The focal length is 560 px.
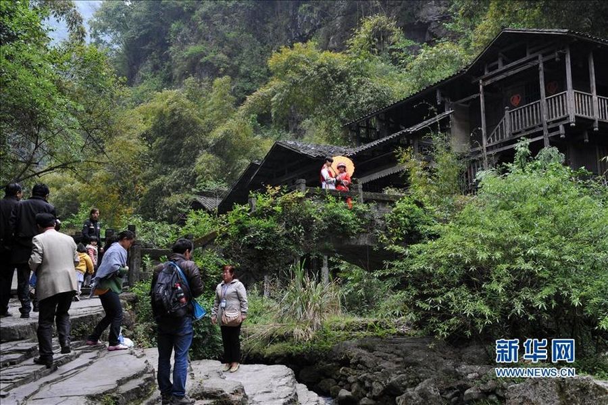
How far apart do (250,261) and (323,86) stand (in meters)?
17.6

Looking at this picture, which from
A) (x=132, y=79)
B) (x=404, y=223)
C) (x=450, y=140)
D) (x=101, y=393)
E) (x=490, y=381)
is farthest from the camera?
(x=132, y=79)

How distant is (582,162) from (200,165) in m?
17.5

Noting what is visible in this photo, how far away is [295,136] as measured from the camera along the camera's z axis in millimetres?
36531

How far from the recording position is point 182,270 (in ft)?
19.7

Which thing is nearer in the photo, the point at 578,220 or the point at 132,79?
the point at 578,220

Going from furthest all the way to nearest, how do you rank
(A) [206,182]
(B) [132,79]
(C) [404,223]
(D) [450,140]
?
(B) [132,79] → (A) [206,182] → (D) [450,140] → (C) [404,223]

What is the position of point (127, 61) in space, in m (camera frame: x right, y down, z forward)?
(-17.09, -13.59, 54.28)

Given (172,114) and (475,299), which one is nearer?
(475,299)

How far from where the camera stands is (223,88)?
34.8 m

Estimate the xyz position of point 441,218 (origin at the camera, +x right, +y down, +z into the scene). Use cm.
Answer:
(320, 38, 1306)

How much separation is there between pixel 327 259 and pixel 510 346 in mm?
8507

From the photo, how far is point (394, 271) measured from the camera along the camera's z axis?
11867 millimetres

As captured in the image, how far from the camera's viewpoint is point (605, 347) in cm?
1046

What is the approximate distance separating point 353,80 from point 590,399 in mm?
21315

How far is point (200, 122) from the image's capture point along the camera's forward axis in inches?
1204

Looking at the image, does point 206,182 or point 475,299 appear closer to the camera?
point 475,299

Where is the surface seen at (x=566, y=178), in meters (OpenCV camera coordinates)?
(5.35, -0.48, 11.44)

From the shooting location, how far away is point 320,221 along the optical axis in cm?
1233

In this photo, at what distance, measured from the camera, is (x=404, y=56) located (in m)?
34.5

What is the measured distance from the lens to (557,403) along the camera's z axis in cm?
845

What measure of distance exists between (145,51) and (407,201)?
153 feet

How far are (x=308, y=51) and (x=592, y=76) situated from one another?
17.4 m
